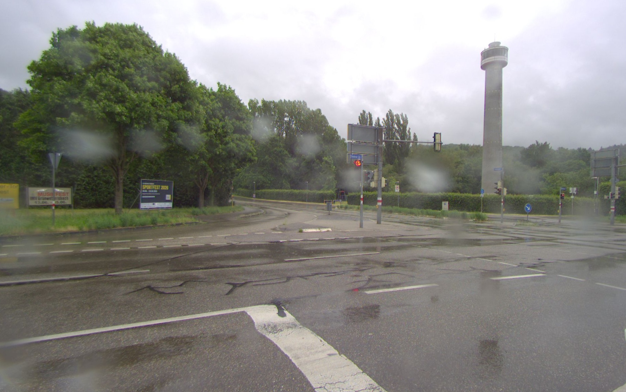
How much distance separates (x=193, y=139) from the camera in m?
22.8

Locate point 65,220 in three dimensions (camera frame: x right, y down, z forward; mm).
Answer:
(-10276, 964, 14028)

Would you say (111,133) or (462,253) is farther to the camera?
(111,133)

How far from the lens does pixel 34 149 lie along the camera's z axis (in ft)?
59.9

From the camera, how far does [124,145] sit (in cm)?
2535

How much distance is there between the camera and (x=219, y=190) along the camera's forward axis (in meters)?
44.1

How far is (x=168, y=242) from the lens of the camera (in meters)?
10.6

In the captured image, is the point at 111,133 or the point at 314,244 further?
the point at 111,133

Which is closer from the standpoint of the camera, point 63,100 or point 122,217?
point 122,217

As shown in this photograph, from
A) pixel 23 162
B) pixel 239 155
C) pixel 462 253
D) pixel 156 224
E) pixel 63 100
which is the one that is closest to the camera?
pixel 462 253

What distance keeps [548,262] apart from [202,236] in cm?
1070

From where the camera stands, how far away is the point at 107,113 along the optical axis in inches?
712

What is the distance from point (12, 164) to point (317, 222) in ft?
114

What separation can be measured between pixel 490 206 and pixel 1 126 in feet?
199

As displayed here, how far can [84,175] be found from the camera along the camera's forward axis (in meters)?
36.8

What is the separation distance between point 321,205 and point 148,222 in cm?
5667

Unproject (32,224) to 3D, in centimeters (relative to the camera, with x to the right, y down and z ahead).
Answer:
(-1056, 103, 1273)

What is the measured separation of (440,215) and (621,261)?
24.3m

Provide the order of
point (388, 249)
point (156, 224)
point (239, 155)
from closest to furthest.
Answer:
point (388, 249) < point (156, 224) < point (239, 155)

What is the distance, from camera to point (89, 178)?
37290 mm

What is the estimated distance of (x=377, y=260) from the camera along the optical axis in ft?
68.9

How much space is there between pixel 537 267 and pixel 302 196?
230 feet

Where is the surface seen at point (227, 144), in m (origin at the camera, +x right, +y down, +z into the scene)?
(-7.18, -4.11, 28.09)
